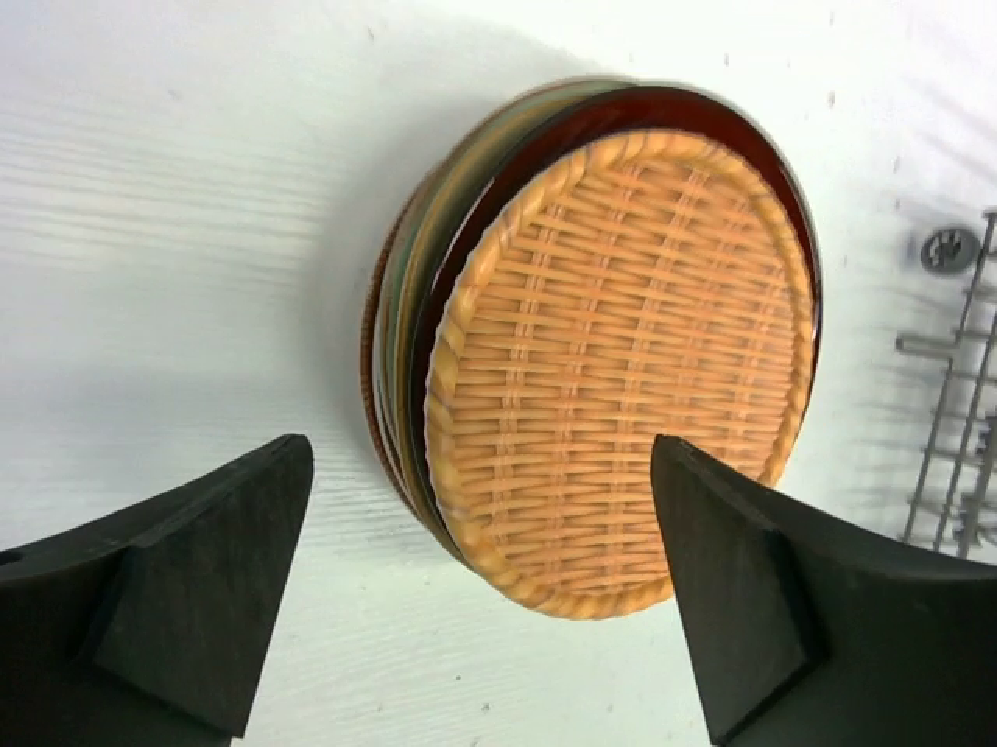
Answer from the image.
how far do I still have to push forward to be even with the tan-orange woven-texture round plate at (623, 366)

Approx. 2.3 inches.

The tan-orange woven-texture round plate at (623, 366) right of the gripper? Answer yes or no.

Yes.

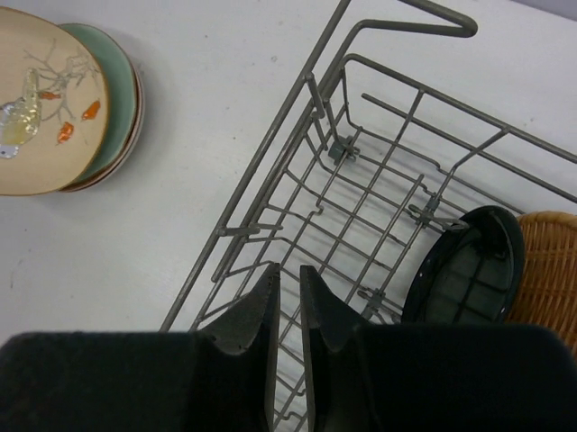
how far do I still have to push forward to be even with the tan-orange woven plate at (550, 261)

Approx. 2.1 inches.

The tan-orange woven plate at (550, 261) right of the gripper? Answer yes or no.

Yes.

